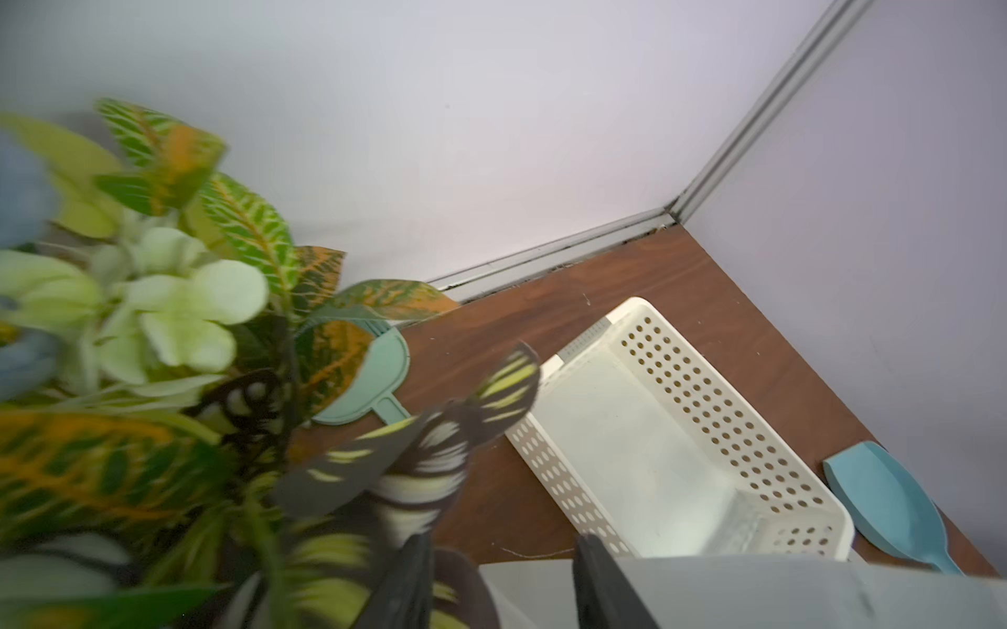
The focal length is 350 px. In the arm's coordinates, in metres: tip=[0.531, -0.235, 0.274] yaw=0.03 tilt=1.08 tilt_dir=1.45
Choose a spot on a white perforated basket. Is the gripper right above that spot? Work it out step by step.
White perforated basket: pixel (669, 473)
Spot straight below the gripper: (427, 579)
Gap right in the image ~ 0.260 m
Gap up in the image ~ 0.096 m
Image right, in the arm's axes = (cos(yaw), sin(yaw)) = (cos(0.03), sin(0.03)) = (1.000, 0.030)
Image up, in the arm's axes = (-sin(yaw), cos(yaw)) = (-0.030, 1.000)
Move = gap right * image right + gap up * image up = 0.260 * (1.000, 0.030) + 0.096 * (-0.030, 1.000) = (0.257, 0.104) m
New position = tip + move = (0.531, -0.235) + (0.257, 0.104) = (0.788, -0.131) m
Distance to move = sqrt(0.257**2 + 0.104**2) = 0.277 m
Lined up (within 0.02 m)? 0.277 >= 0.02, so no
